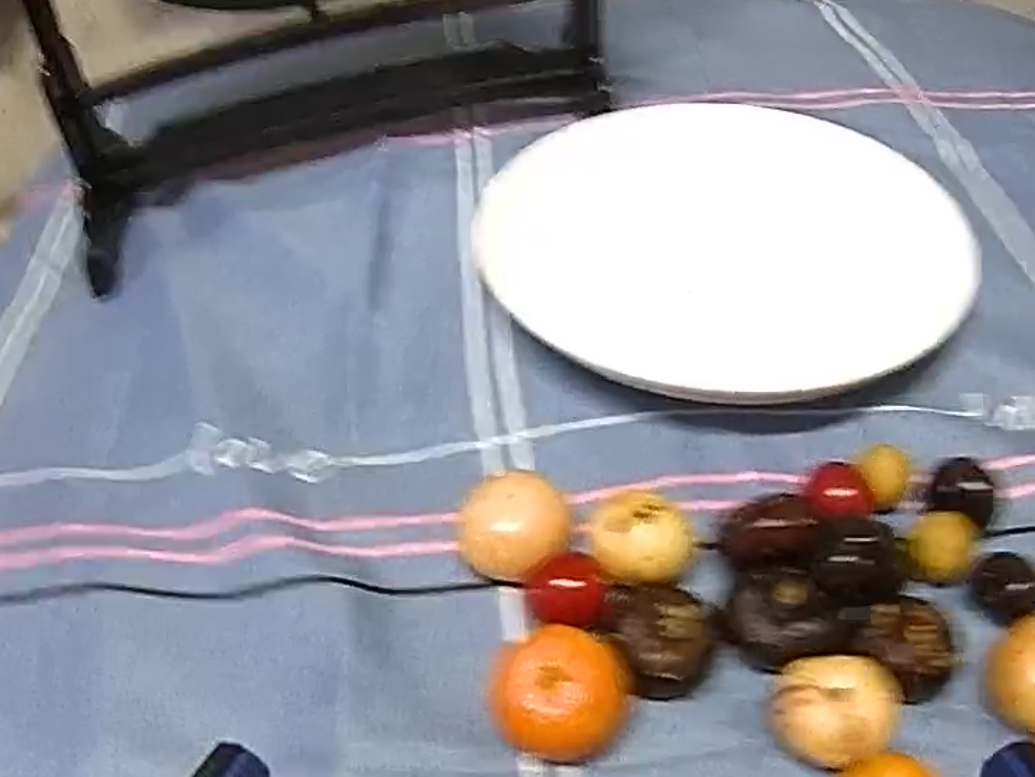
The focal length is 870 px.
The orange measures 4.8 centimetres across.
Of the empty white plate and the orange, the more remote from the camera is the empty white plate.
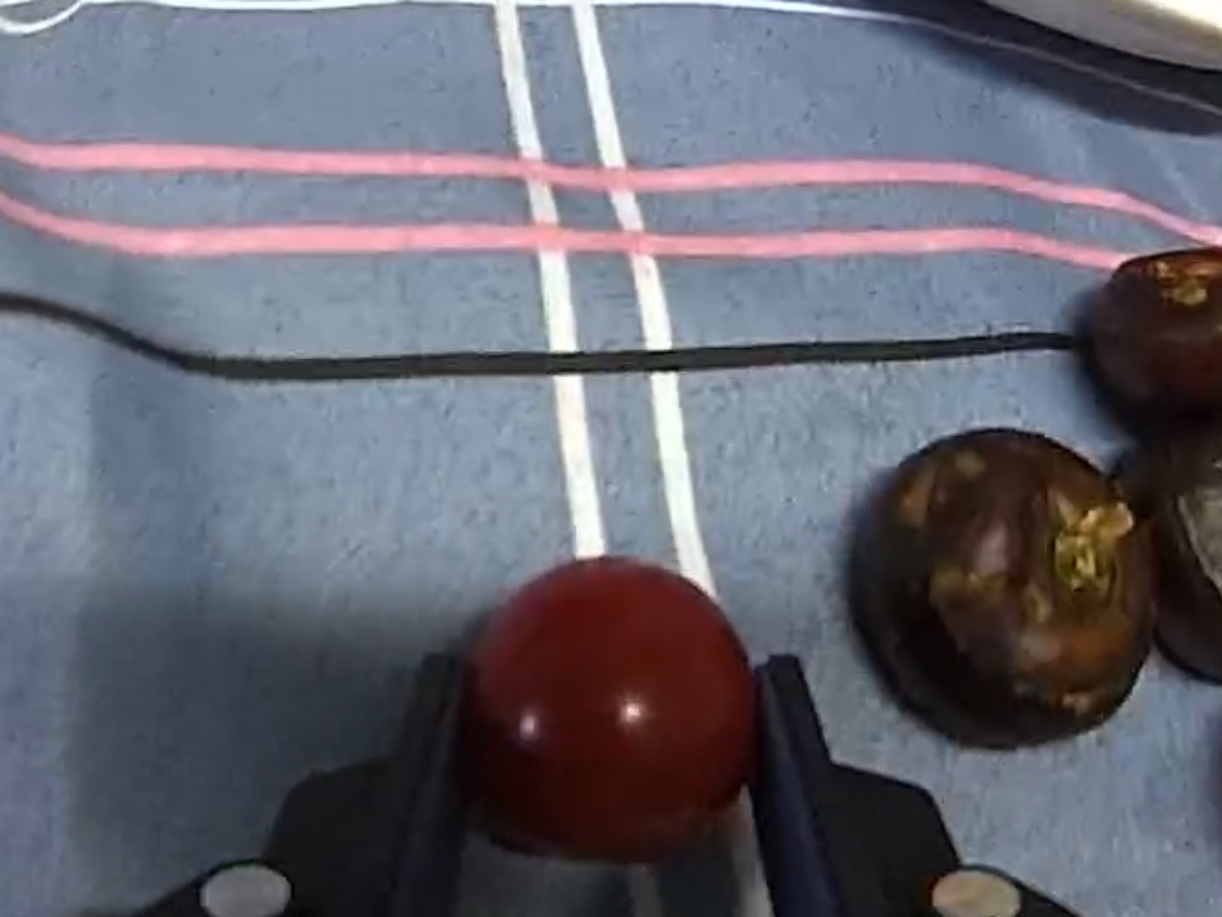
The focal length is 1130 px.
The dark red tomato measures 3.0 centimetres across.
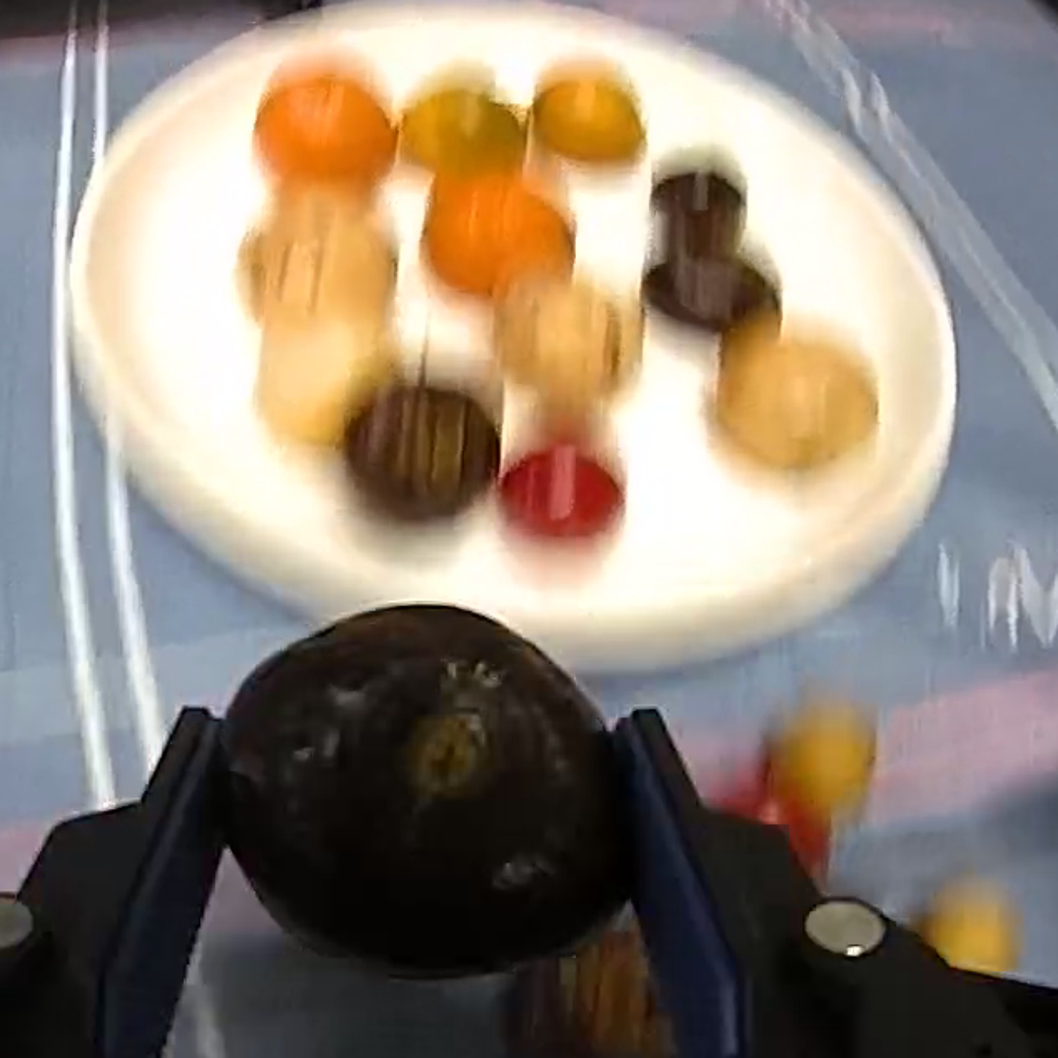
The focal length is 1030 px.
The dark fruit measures 4.3 centimetres across.
